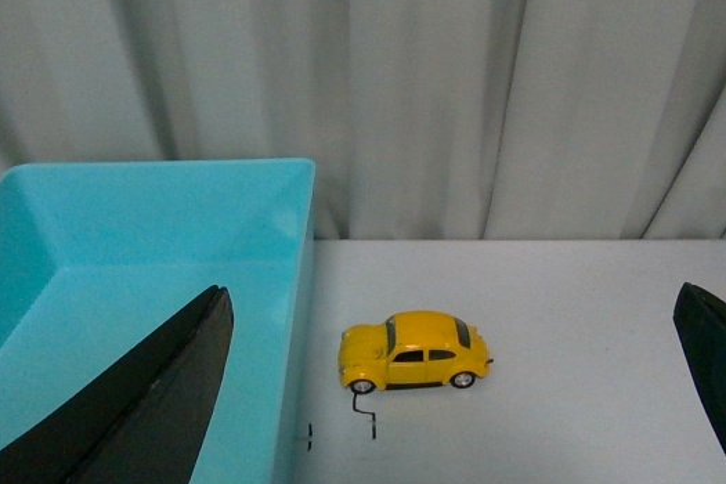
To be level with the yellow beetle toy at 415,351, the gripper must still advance 0.185 m.
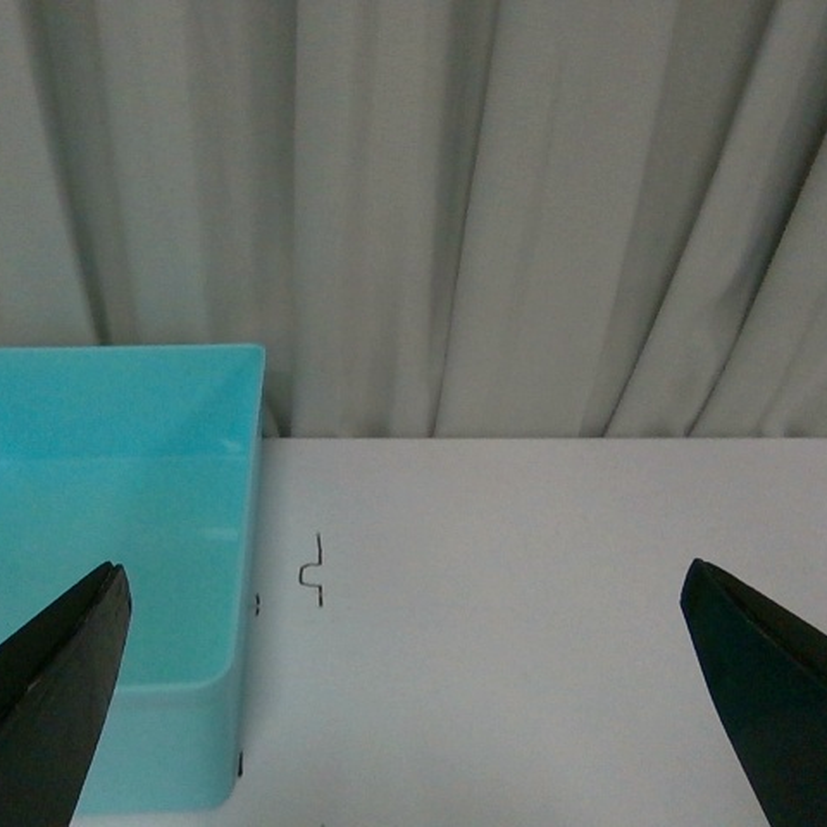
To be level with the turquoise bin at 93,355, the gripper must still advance 0.379 m.
